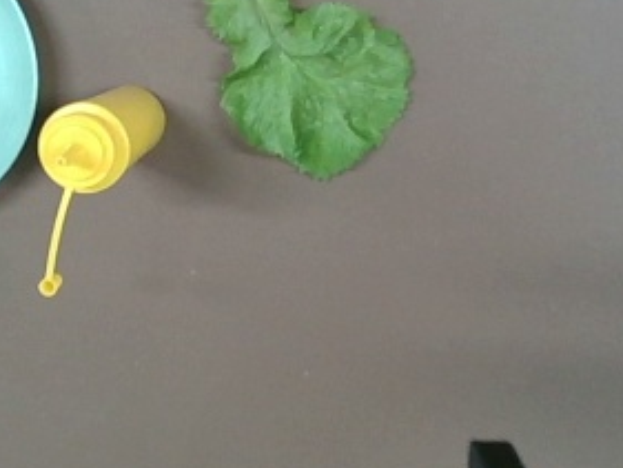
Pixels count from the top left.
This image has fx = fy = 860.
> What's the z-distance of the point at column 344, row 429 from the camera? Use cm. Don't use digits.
sixty-three centimetres
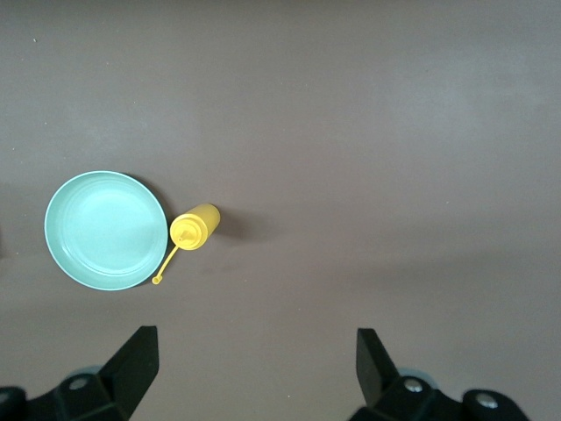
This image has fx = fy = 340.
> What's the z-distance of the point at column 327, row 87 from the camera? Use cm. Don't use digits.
fifty-four centimetres
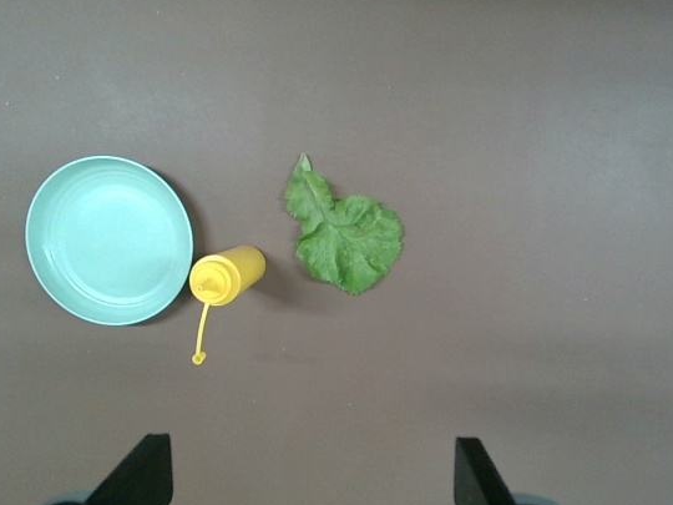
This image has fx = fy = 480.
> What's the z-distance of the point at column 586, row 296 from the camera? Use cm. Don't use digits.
fifty-seven centimetres
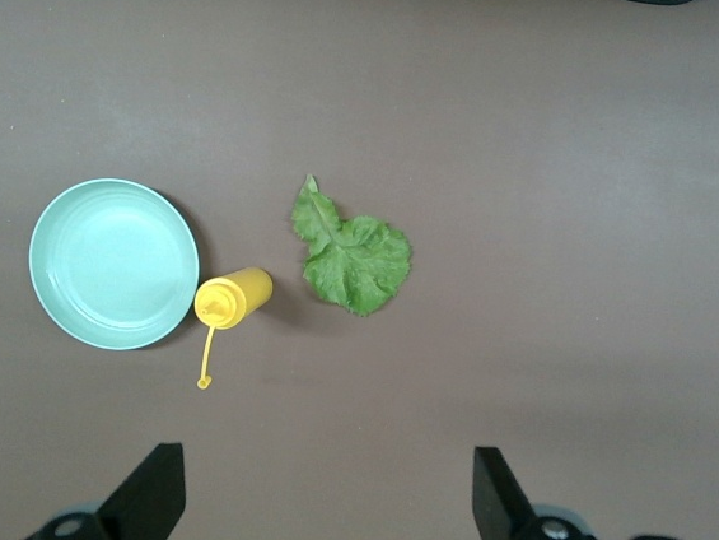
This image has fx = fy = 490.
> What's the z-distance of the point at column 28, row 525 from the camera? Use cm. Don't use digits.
sixty-three centimetres
